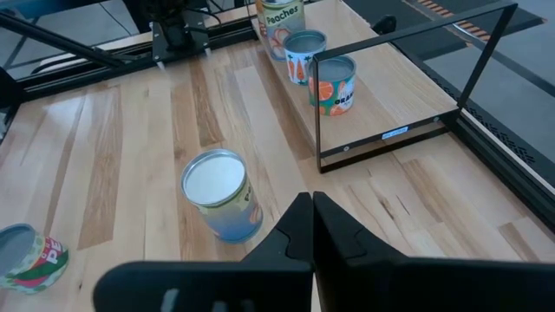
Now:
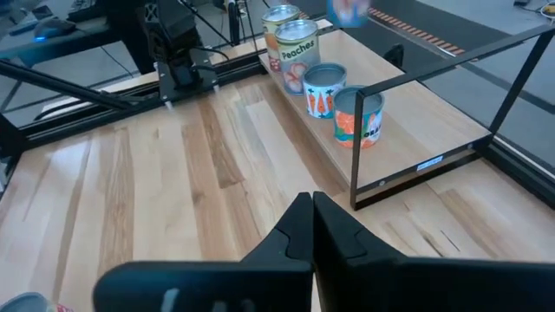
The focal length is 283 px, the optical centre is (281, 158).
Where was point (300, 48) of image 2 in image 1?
[284, 13]
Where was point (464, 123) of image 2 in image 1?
[434, 95]
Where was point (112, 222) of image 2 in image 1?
[100, 171]
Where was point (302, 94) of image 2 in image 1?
[284, 61]
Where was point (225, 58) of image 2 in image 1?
[217, 21]
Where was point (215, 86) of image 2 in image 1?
[206, 49]
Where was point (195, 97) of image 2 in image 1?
[187, 59]
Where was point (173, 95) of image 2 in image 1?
[164, 56]
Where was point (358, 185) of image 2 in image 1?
[322, 149]
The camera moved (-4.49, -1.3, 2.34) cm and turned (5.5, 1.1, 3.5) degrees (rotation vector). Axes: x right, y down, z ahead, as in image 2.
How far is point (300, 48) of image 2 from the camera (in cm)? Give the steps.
Match in image 1: (284, 13)
Lens distortion: small
With the camera's turn undone = (284, 13) rotated by (-5.5, -1.1, -3.5) degrees = (271, 46)
Disparity in x = 271 - 300 = -29 px
Pixels from centre = 271 - 281 = -10 px
Depth = (focal length * move right - pixels from centre * move ahead) / disparity = (283 * (-4.49) - (-10) * 2.34) / (-29) = (-1270.67 - (-23.4)) / (-29) = -1247.27 / (-29) = 43.0 cm
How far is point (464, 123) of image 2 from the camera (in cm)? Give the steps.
Match in image 1: (434, 95)
Lens distortion: small
With the camera's turn undone = (434, 95) rotated by (-5.5, -1.1, -3.5) degrees = (421, 115)
Disparity in x = 421 - 464 = -43 px
Pixels from centre = 421 - 281 = 140 px
Depth = (focal length * move right - pixels from centre * move ahead) / disparity = (283 * (-4.49) - 140 * 2.34) / (-43) = (-1270.67 - 327.6) / (-43) = -1598.27 / (-43) = 37.2 cm
